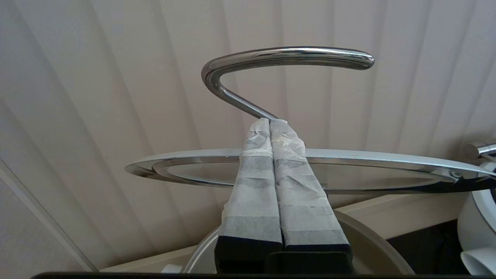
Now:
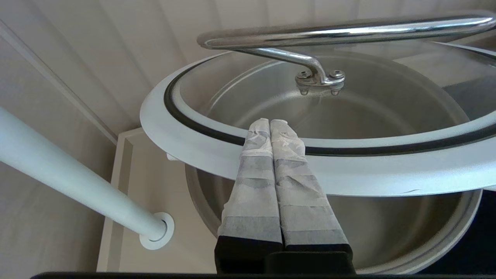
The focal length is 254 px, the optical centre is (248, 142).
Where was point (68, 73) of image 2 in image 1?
[64, 215]
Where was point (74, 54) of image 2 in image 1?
[74, 201]
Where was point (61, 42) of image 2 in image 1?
[64, 193]
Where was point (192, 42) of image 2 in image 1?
[183, 191]
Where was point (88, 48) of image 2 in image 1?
[88, 197]
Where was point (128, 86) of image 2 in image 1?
[118, 225]
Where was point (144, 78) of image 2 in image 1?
[135, 218]
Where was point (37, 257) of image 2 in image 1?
out of view
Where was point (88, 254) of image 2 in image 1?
out of view
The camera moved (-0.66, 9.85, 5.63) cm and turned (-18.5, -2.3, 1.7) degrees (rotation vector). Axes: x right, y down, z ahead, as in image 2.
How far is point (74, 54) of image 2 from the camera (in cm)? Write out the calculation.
In image 1: (74, 201)
Lens distortion: small
Without the rotation = (74, 201) rotated by (18.5, 2.3, -1.7) degrees = (93, 122)
Shift in y = 122 - 54 = 68 px
Pixels from centre = 122 - 142 = -20 px
Depth = (focal length · move down - pixels from centre · move ahead) / shift = (254 · 9.85 - (-20) · 5.63) / 68 = (2501.9 - (-112.6)) / 68 = 2614.5 / 68 = 38.4 cm
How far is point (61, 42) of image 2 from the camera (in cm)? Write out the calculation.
In image 1: (64, 193)
Lens distortion: small
Without the rotation = (64, 193) rotated by (18.5, 2.3, -1.7) degrees = (82, 115)
Shift in y = 115 - 42 = 73 px
Pixels from centre = 115 - 142 = -27 px
Depth = (focal length · move down - pixels from centre · move ahead) / shift = (254 · 9.85 - (-27) · 5.63) / 73 = (2501.9 - (-152.01)) / 73 = 2653.91 / 73 = 36.4 cm
